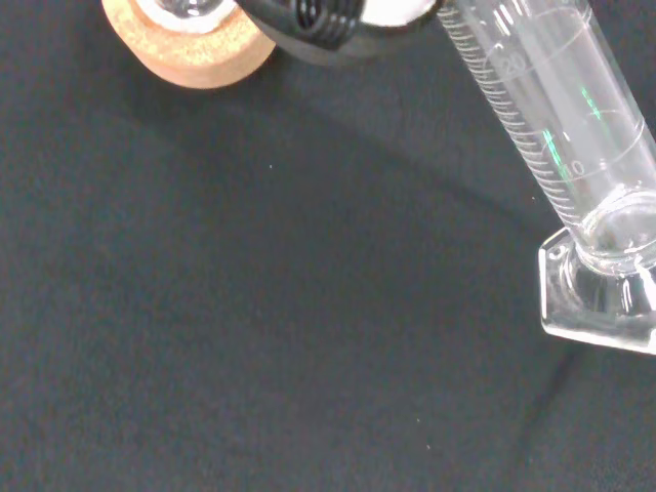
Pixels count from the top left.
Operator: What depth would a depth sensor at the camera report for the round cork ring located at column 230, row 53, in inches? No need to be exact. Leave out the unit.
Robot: 11
